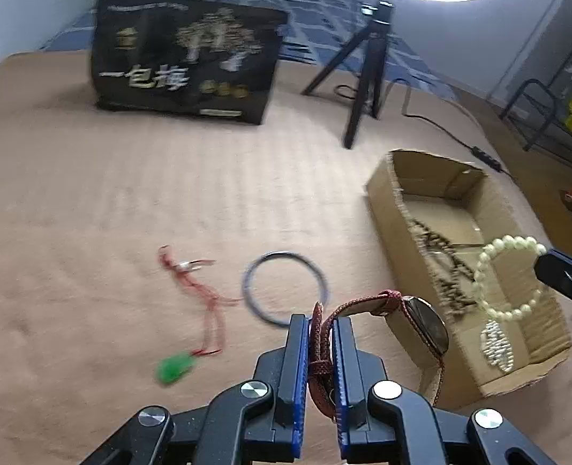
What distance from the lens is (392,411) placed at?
6.9 cm

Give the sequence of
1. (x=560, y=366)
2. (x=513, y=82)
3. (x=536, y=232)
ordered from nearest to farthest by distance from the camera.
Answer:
(x=560, y=366), (x=536, y=232), (x=513, y=82)

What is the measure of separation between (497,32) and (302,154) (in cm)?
198.6

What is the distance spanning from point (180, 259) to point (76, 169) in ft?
0.537

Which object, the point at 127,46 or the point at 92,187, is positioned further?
the point at 127,46

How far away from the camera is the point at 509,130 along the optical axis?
64.30 inches

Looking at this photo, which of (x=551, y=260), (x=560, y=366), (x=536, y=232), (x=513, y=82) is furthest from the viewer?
(x=513, y=82)

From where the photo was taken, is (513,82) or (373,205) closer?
(373,205)

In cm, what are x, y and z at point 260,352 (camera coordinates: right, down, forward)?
(-2.1, 9.0, 23.7)

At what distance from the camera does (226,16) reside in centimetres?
30.3

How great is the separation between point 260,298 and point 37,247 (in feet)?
0.689

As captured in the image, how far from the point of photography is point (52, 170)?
28.5cm

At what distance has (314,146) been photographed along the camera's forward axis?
16.01 inches

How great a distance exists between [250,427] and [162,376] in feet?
0.559

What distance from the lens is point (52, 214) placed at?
0.846 ft

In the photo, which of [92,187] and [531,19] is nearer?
[92,187]

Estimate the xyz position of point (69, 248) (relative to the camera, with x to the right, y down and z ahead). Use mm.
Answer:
(-191, 13, 245)

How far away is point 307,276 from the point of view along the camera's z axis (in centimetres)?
28.8

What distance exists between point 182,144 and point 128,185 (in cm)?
8.3

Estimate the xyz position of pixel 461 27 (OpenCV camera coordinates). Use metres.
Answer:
(0.978, -1.210, 1.439)

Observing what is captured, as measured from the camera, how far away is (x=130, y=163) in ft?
1.043

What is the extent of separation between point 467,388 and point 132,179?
35.2 centimetres

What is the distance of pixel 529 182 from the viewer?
129.4 cm
